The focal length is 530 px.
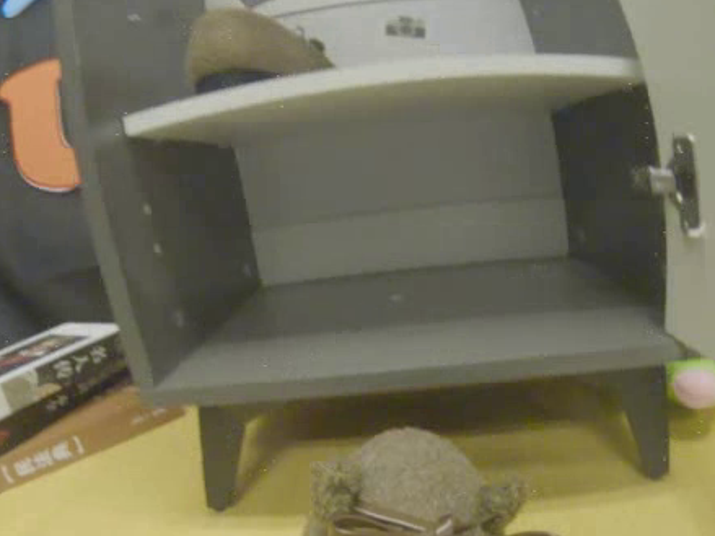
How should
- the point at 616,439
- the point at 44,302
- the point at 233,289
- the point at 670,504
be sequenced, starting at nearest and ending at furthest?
the point at 670,504
the point at 616,439
the point at 233,289
the point at 44,302

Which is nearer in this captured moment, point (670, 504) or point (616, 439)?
point (670, 504)

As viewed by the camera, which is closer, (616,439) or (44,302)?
(616,439)

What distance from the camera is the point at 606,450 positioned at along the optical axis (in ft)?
1.130

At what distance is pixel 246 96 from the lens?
12.43 inches

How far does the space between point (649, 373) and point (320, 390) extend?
0.699ft

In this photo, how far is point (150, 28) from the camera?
1.243 feet

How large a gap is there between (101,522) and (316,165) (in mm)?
416

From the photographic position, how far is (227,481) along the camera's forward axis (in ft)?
1.107

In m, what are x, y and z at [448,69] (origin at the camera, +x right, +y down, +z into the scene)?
(0.056, -0.140, 0.299)

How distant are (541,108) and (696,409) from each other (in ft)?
1.081

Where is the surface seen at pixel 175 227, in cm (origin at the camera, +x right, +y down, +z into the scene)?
(-13.1, -3.8, 37.5)

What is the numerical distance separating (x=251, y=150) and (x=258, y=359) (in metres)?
0.281

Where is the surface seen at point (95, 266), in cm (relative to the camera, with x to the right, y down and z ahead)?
(-40.5, -2.0, 76.9)

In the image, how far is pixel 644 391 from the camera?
0.309 metres

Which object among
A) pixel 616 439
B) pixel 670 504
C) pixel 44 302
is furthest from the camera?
pixel 44 302

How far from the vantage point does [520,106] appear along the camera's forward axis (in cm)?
44.8

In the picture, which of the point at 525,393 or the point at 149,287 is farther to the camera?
the point at 525,393

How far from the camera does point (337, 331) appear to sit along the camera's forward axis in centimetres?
36.6

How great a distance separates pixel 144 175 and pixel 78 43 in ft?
0.390

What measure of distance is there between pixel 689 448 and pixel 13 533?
0.547m

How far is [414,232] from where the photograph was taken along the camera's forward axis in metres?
0.531

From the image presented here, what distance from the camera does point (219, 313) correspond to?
0.421 m
